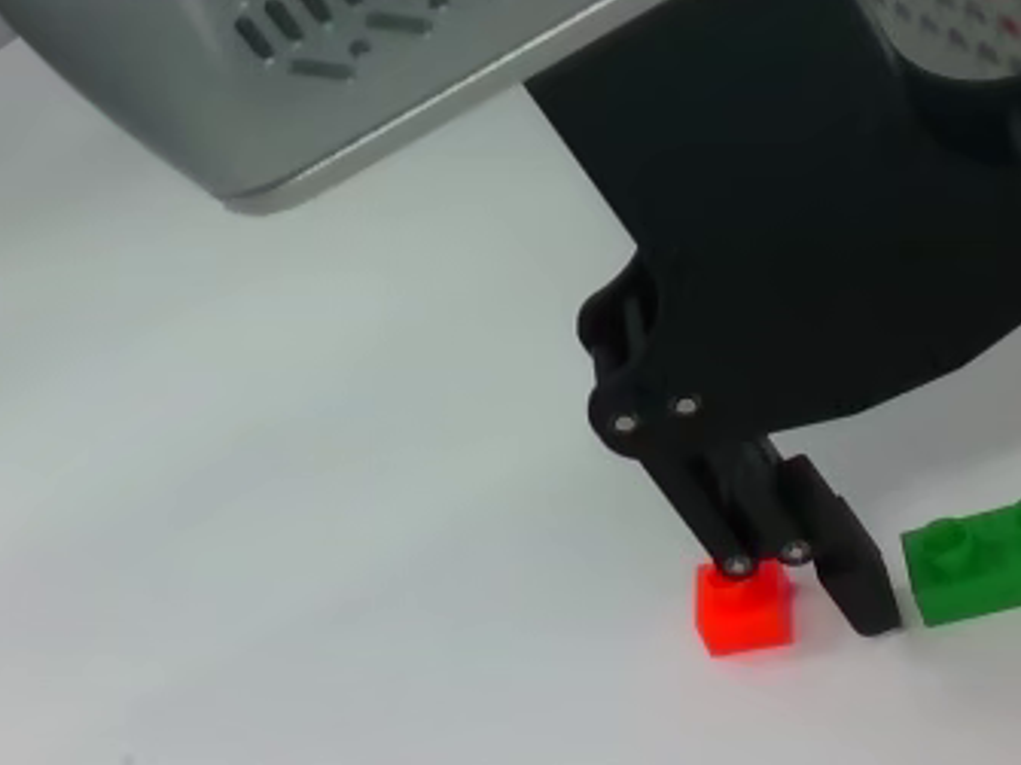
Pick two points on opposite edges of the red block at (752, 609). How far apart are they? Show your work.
Real span ~ 1.7 cm
Opposite edges: (693, 609), (790, 609)
Span in pixels = 790 - 693 = 97 px
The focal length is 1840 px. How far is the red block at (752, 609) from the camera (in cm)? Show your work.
Depth = focal length * real span / span in pixels = 1840 * 1.7 / 97 = 32.2 cm
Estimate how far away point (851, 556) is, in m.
0.314
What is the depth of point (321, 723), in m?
0.378
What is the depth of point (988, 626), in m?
0.321
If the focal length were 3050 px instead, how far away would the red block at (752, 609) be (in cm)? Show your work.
Depth = focal length * real span / span in pixels = 3050 * 1.7 / 97 = 53.5 cm
